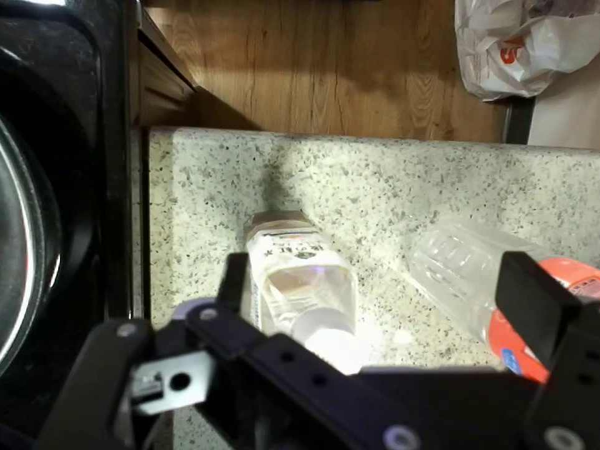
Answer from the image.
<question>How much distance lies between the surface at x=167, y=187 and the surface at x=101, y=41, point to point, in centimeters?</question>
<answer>The Euclidean distance from the surface at x=167, y=187 to the surface at x=101, y=41 measures 12.6 cm.</answer>
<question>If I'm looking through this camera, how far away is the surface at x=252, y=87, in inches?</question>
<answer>The distance from the camera to the surface at x=252, y=87 is 45.8 in.</answer>
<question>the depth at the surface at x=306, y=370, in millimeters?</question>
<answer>The camera sees the surface at x=306, y=370 at a depth of 89 mm.</answer>
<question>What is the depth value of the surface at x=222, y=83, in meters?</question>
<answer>The estimated depth of the surface at x=222, y=83 from the camera is 1.150 m.</answer>
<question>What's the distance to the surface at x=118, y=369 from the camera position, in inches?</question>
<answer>Measured from the camera, the surface at x=118, y=369 is 3.7 in away.</answer>
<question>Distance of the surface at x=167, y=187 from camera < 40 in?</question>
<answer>yes</answer>
